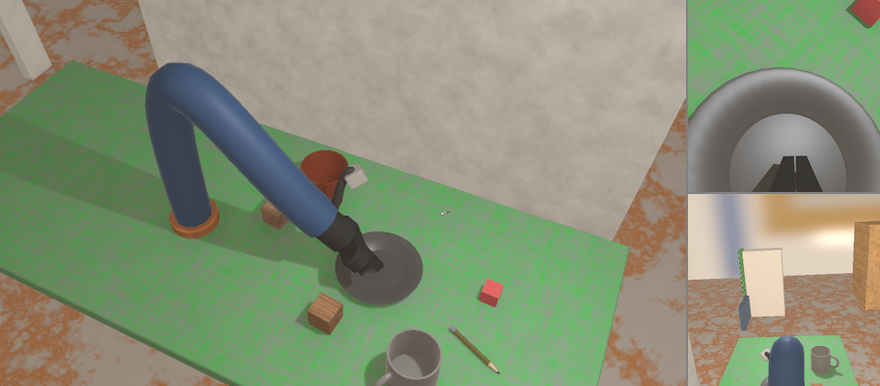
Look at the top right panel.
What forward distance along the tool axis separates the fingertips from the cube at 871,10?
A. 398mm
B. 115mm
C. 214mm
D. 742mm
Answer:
B.
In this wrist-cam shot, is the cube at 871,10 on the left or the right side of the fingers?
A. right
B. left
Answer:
A.
